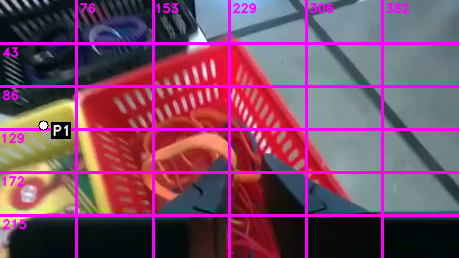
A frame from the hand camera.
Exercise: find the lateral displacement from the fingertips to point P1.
Left 12.0 cm
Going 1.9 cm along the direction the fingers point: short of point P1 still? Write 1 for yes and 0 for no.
1
